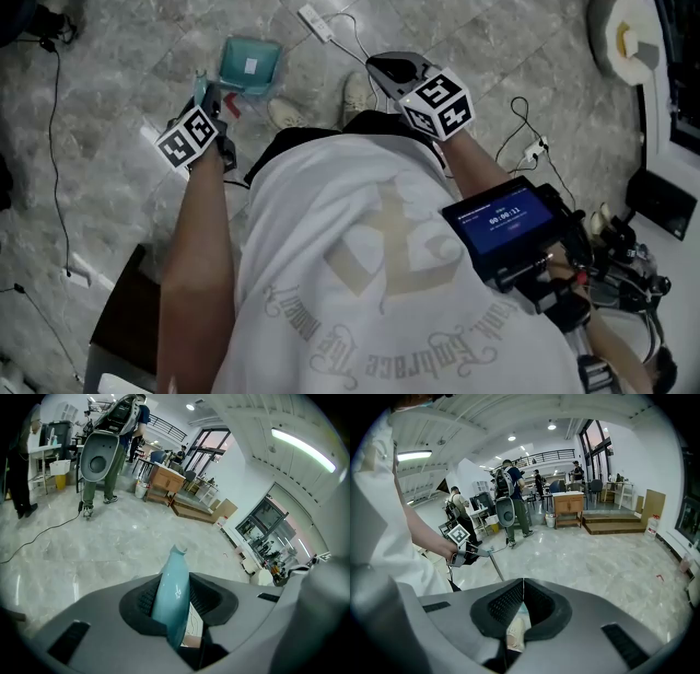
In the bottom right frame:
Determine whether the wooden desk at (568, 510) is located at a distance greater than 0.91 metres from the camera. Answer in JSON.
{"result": true}
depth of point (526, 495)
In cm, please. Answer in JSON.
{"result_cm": 262.3}
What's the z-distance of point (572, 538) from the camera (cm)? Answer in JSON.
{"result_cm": 140.5}
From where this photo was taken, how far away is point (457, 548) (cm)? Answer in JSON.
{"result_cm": 25.2}
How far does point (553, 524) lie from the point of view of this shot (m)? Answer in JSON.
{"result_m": 1.900}
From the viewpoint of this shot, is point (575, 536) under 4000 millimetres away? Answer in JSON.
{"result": true}
